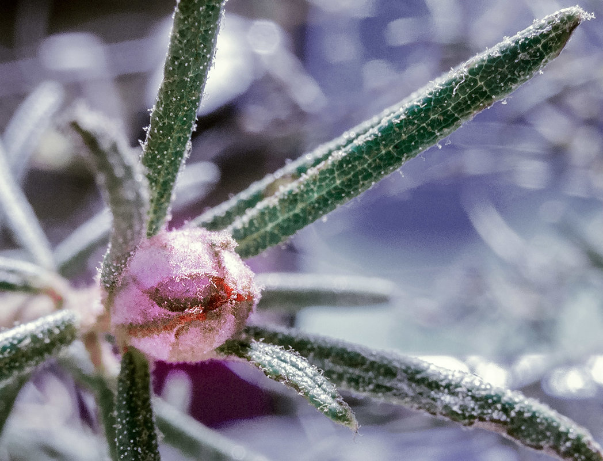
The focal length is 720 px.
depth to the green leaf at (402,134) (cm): 3.3
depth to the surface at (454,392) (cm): 3.7
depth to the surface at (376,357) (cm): 3.8
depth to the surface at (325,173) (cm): 3.5
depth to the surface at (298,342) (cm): 3.8
